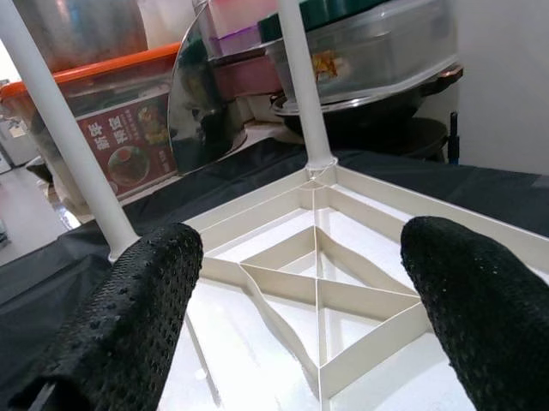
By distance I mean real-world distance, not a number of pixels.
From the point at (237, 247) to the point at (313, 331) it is 0.188 metres.
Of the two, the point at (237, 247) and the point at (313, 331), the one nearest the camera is the point at (313, 331).
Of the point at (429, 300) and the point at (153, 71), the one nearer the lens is the point at (429, 300).
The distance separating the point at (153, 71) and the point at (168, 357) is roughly 0.852 metres.
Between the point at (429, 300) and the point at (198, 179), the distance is 0.741 metres.
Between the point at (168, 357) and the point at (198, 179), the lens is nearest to the point at (168, 357).
